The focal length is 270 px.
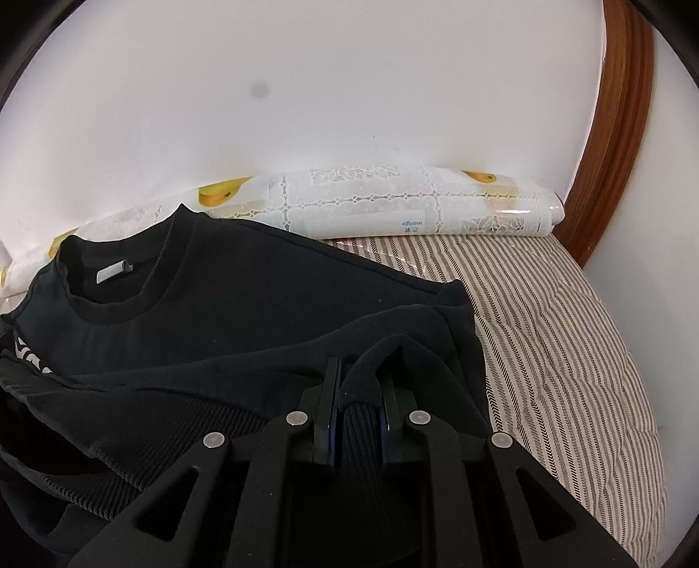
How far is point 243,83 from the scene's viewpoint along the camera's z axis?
15.5cm

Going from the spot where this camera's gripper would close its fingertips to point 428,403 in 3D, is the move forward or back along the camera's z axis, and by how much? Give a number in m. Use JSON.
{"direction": "back", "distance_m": 0.024}

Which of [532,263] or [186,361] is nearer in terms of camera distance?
[186,361]

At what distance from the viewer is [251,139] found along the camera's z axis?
192mm

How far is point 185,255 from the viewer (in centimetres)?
17.2

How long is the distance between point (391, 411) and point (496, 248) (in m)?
0.197

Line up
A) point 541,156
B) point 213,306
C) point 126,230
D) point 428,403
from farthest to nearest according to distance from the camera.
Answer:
point 541,156, point 126,230, point 213,306, point 428,403

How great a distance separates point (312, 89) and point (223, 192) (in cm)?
11.5

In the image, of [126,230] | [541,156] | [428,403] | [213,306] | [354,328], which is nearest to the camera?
[428,403]

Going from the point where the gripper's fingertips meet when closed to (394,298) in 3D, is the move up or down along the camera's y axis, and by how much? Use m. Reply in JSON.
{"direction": "up", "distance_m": 0.035}

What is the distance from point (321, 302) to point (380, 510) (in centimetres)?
11.9

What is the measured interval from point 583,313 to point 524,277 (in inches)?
2.73

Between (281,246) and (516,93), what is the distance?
0.271 meters

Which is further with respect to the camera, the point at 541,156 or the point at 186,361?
the point at 541,156

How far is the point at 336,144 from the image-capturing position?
20.9 cm

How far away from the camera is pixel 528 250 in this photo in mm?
225

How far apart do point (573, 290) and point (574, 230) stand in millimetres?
164

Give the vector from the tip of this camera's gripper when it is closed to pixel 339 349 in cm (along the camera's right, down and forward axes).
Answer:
(-0.8, -1.1, -0.1)

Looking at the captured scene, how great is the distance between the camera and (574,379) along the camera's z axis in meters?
0.138

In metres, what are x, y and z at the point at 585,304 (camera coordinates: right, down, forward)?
(0.213, 0.007, 0.180)

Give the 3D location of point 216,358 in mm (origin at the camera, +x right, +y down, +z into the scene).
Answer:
(-79, 36, 139)

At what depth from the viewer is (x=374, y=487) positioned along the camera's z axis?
7.4 cm

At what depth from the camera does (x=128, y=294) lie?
163mm

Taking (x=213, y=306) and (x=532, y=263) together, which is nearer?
(x=213, y=306)

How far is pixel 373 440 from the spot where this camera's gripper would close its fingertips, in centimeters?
4.8

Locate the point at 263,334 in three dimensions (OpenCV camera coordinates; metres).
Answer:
(-0.053, 0.022, 0.149)

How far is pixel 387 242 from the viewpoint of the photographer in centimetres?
21.8
